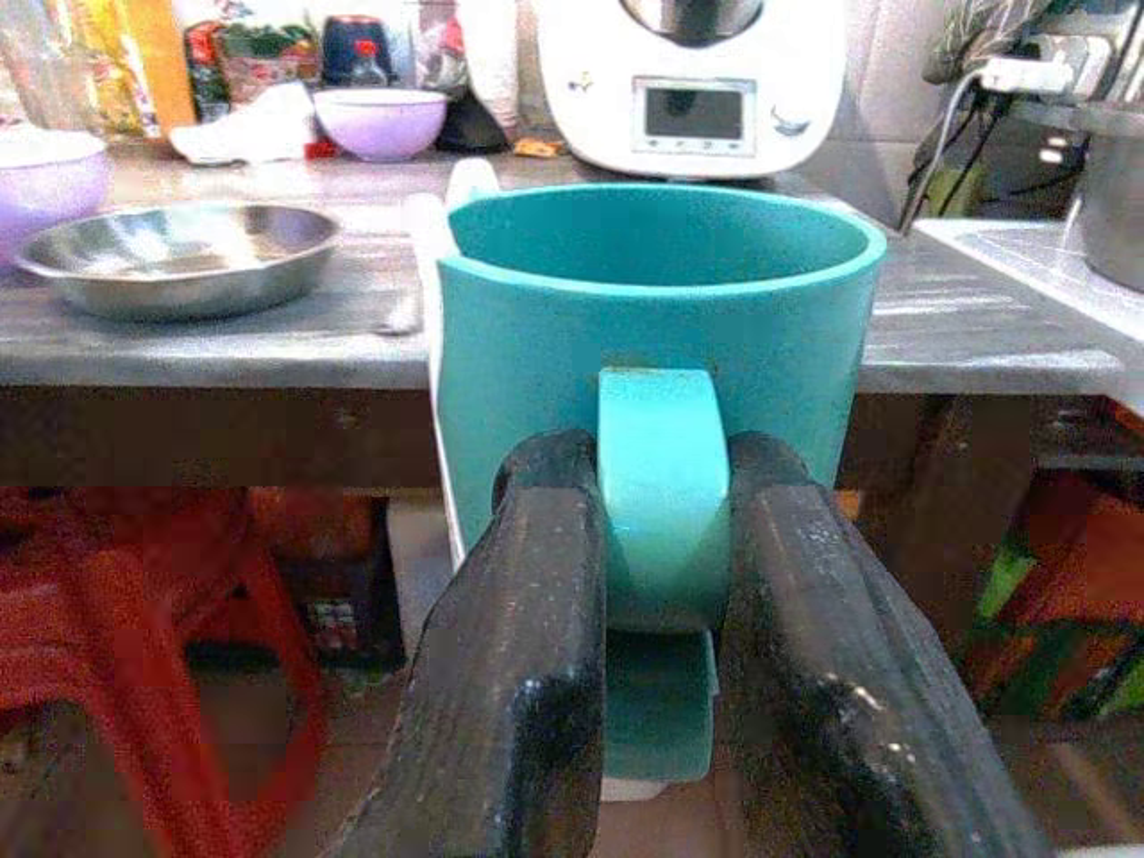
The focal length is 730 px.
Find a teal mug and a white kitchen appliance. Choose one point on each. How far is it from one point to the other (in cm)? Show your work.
Teal mug: pixel (669, 320), depth ≈ 9.0 cm
White kitchen appliance: pixel (733, 102), depth ≈ 69.4 cm
Gap in the image plane ≈ 32.1 cm
Depth gap = 69.4 - 9.0 = 60.4 cm
Total distance = sqrt(gap in the image plane^2 + depth gap^2) = sqrt(32.1^2 + 60.4^2) = 68.4 cm
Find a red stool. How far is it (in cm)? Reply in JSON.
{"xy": [120, 572], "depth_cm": 59.5}
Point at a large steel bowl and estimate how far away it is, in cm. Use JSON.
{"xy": [188, 260], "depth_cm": 43.8}
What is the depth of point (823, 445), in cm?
11.6
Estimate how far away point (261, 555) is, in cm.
82.0
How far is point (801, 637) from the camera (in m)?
0.060
